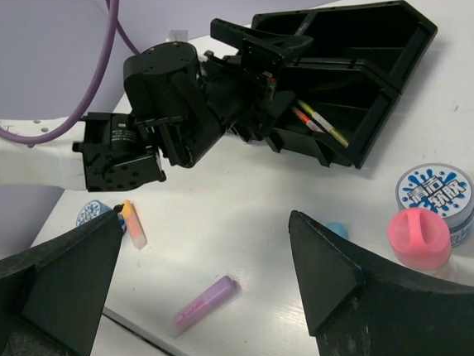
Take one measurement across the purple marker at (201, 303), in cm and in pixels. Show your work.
Physical size ≈ 2.8 cm
Opposite edges: (197, 297), (210, 314)
Apparent size = √((210 - 197)² + (314 - 297)²) = 21 px
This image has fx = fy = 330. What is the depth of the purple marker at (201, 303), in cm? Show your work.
Distance = focal length · physical size / apparent size = 330 · 2.8 / 21 = 44.0 cm
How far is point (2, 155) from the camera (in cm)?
29.4
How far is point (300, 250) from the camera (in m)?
0.130
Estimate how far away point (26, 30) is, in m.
0.791
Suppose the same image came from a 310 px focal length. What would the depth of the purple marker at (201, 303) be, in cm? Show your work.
Distance = focal length · physical size / apparent size = 310 · 2.8 / 21 = 41.3 cm
